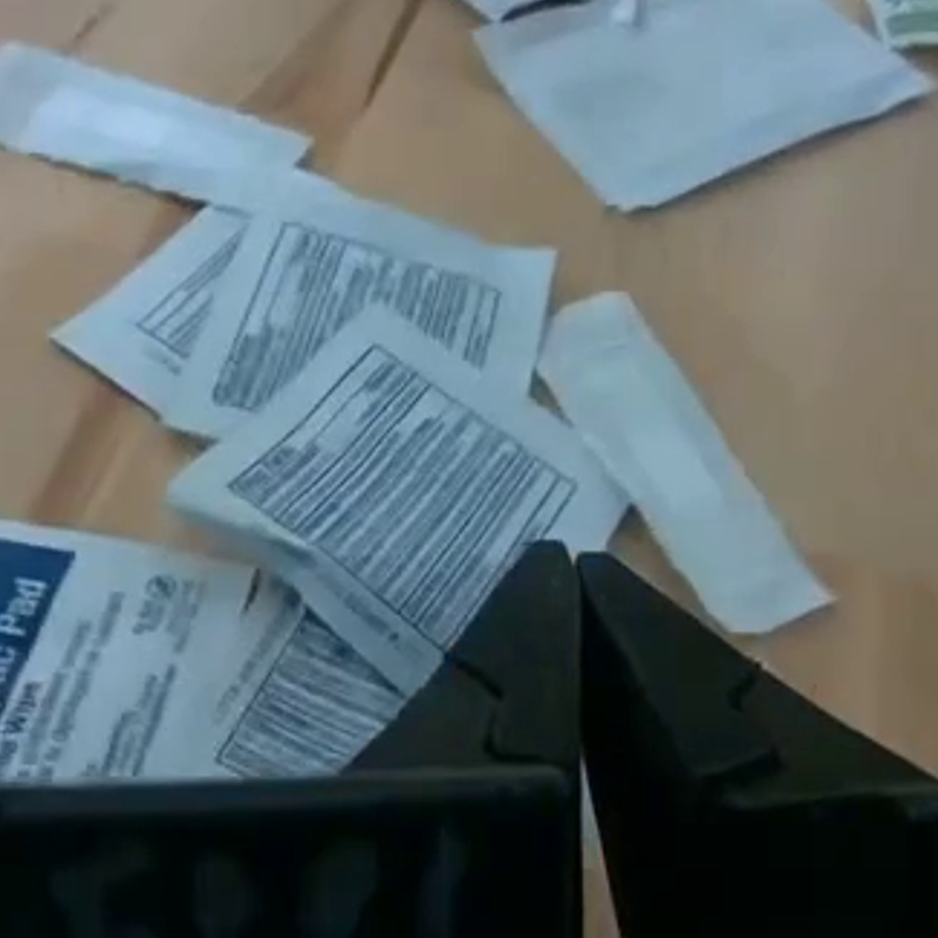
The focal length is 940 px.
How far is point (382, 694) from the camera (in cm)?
11.7
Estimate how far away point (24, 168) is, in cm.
15.5
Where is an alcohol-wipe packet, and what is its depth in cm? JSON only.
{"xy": [1, 694], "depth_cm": 11.0}
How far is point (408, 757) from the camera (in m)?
0.061
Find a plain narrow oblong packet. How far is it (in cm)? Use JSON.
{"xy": [679, 463], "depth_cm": 14.2}
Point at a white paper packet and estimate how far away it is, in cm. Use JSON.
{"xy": [405, 489], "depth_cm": 13.2}
